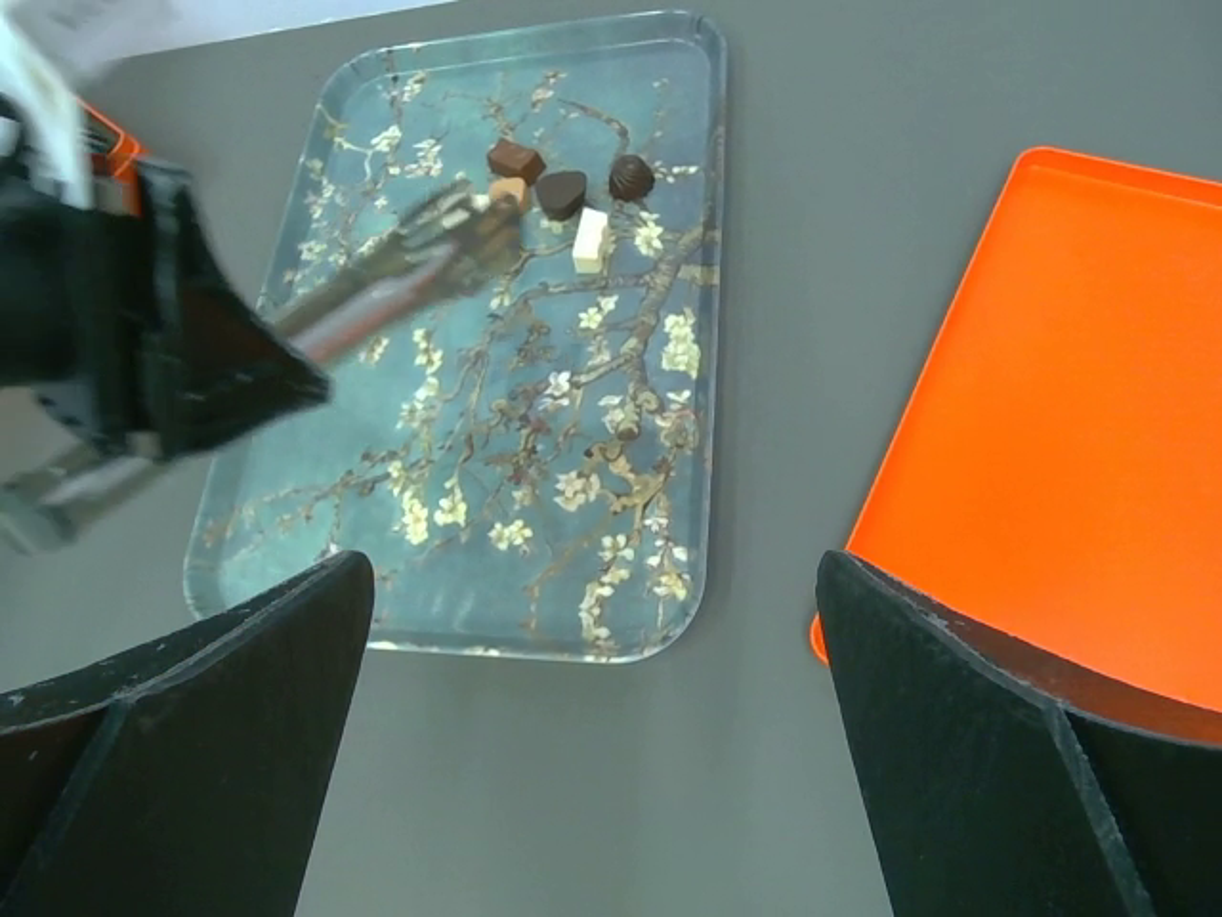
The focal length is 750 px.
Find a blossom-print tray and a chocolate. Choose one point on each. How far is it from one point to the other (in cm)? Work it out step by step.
Blossom-print tray: pixel (510, 447), depth: about 43.5 cm
Chocolate: pixel (562, 190), depth: about 47.6 cm
Gap across the image: about 16.8 cm
Depth gap = 47.6 - 43.5 = 4.1 cm
Distance = sqrt(gap across the image^2 + depth gap^2) = sqrt(16.8^2 + 4.1^2) = 17.3 cm
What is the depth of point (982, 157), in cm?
44.2
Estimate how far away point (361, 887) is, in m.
0.370
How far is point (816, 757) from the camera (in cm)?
34.7
